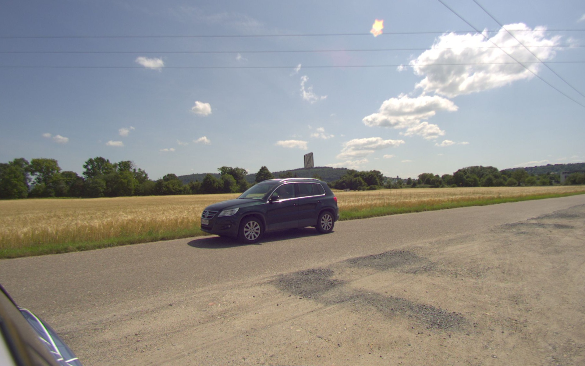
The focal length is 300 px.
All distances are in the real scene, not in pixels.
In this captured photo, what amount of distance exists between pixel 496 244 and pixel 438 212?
9.56m

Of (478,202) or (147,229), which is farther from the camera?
(478,202)

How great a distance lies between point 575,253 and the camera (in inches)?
248

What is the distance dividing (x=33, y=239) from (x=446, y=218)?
14649 millimetres

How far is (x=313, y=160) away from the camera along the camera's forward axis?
13.3 m

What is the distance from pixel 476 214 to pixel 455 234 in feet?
21.9

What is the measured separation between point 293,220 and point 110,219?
21.1 feet

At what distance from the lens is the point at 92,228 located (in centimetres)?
911

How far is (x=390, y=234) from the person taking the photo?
895cm

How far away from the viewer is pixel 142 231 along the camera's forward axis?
32.3 ft

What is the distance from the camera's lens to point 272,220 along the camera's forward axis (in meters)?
8.06

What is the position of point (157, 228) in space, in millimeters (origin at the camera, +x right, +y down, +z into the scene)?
(-4373, 1528, 10180)

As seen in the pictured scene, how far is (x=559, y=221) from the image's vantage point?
1165 cm

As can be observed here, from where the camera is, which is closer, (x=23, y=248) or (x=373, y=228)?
(x=23, y=248)

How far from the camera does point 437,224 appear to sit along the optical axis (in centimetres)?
1115

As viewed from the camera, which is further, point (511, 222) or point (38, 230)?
point (511, 222)

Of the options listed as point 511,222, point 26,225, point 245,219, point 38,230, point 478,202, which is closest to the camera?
point 245,219

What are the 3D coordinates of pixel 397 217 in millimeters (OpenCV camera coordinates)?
(4991, 1591, 13907)

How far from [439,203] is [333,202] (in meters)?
14.6

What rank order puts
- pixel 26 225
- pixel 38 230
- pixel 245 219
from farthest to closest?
pixel 26 225
pixel 38 230
pixel 245 219

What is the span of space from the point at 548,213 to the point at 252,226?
15.9 metres

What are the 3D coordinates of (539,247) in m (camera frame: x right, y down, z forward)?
(5.76, 1.45, 6.97)

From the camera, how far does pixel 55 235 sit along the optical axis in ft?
27.6
